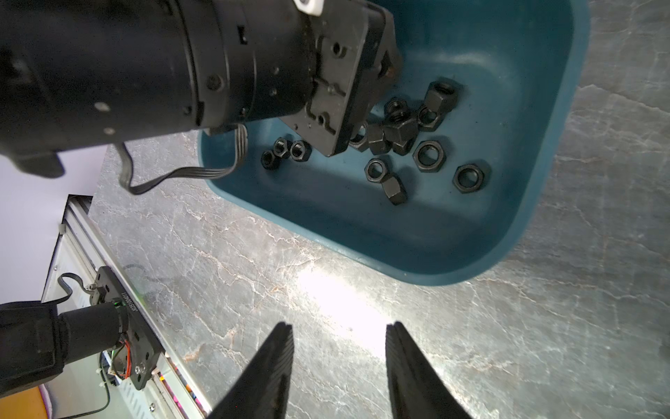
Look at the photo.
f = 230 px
Question: Robot, how far forward along the gripper's axis is the black nut located at x=429, y=166 from your fingertips? Answer in a sentence.
Answer: The forward distance from the fingertips along the gripper's pointing direction to the black nut located at x=429, y=166 is 103 mm.

Question: Which way should you move, and how far in each direction, so you point directly at the shallow teal-blue plastic storage box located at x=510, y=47? Answer in a sentence.
Answer: In the plane perpendicular to the gripper's axis, the tool must move to align with the shallow teal-blue plastic storage box by 106 mm to the right and 104 mm up.

Question: Along the gripper's pointing direction, how far is the fingertip plane from the shallow teal-blue plastic storage box? Answer in a sentence.
Answer: Depth-wise, along the approach, the shallow teal-blue plastic storage box lies in front of the fingers by 107 mm.

Question: If I want the jaws centered on the black nut located at x=429, y=166 vertically in the wrist view, how far up or down do I go? Answer in a sentence.
Answer: In the wrist camera image, the vertical offset of the black nut located at x=429, y=166 from the gripper's pointing line is 34 mm up.

Question: For alignment with the black nut located at x=429, y=166, what lateral step should the arm take? Answer in a sentence.
Answer: Taken left-right from the claw, the black nut located at x=429, y=166 is located 67 mm to the right.

